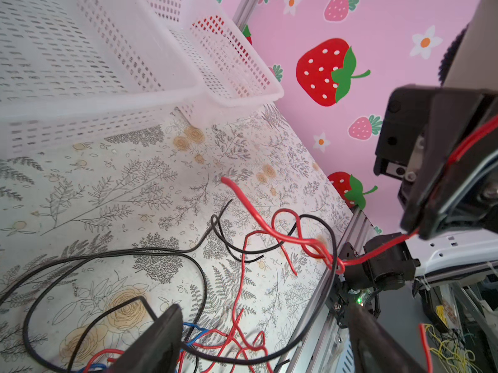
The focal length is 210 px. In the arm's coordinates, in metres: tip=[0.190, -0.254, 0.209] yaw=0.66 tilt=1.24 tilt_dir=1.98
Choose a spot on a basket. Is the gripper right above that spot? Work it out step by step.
Basket: pixel (86, 71)
Spot straight below the gripper: (155, 356)
Offset right in the image ≈ -0.205 m
Offset up in the image ≈ 0.318 m
Image right, in the arm's axes = (cos(yaw), sin(yaw)) = (cos(0.66), sin(0.66)) = (0.790, 0.613)
Image up, in the arm's axes = (-sin(yaw), cos(yaw)) = (-0.613, 0.790)
Move = offset right × image right + offset up × image up = -0.205 × (0.790, 0.613) + 0.318 × (-0.613, 0.790) = (-0.357, 0.126) m
Target = tip + move = (0.190, -0.254) + (-0.357, 0.126) = (-0.167, -0.128) m
Length of the move = √((-0.357)² + 0.126²) = 0.379 m
Lined up (within 0.02 m)? 0.379 ≥ 0.02, so no
